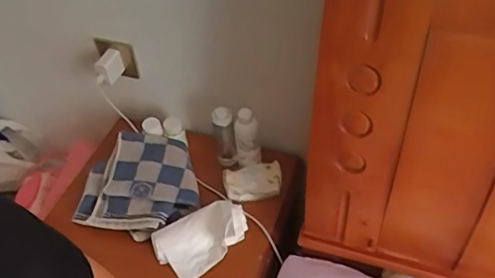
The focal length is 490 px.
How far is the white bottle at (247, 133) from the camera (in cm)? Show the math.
Edges: (244, 107), (249, 165)
Physical span ≈ 10.9 cm
Span in pixels = √((249 - 244)² + (165 - 107)²) = 58 px
Depth = focal length · physical span / span in pixels = 490 · 10.9 / 58 = 92.1 cm
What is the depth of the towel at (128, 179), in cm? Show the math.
Edges: (76, 207), (199, 207)
Physical span ≈ 23.1 cm
Span in pixels = 199 - 76 = 123 px
Depth = focal length · physical span / span in pixels = 490 · 23.1 / 123 = 92.0 cm
